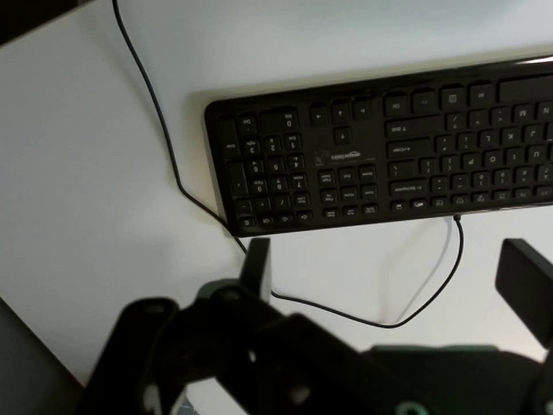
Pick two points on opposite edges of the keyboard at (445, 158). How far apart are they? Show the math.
True span ≈ 13.5 cm
Edges: (434, 71), (453, 213)
Apparent span = √((453 − 434)² + (213 − 71)²) = 143 px
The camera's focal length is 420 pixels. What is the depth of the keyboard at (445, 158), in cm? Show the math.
Depth = focal length × true span ÷ apparent span = 420 × 13.5 ÷ 143 = 39.7 cm
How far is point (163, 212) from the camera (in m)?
0.447
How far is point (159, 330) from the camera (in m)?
0.100
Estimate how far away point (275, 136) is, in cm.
38.3
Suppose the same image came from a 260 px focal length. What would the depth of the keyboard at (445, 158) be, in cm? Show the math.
Depth = focal length × true span ÷ apparent span = 260 × 13.5 ÷ 143 = 24.5 cm
